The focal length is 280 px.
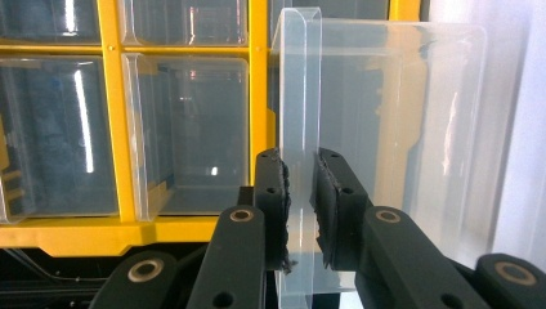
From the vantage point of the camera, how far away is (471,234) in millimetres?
148

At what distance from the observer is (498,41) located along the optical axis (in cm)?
13.2

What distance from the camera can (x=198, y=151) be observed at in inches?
8.16

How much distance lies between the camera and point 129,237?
0.199 metres

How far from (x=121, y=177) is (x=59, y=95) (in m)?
0.069

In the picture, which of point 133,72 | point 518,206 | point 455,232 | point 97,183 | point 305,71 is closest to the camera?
point 305,71

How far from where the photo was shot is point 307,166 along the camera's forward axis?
0.094 metres

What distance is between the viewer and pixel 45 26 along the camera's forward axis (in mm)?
181

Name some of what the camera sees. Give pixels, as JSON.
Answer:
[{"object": "small pulled-out drawer", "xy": [388, 129]}]

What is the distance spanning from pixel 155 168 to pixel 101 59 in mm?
80

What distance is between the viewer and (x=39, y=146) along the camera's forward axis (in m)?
0.195

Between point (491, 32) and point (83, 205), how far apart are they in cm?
26.7

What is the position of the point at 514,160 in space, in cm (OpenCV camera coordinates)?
(11.0, 0.3, 12.6)

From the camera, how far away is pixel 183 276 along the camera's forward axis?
63mm

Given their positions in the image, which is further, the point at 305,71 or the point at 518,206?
the point at 518,206

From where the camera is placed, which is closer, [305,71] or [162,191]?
[305,71]

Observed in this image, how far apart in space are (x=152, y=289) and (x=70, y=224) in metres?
0.191

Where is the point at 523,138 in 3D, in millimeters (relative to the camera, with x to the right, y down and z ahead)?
(110, -7, 121)
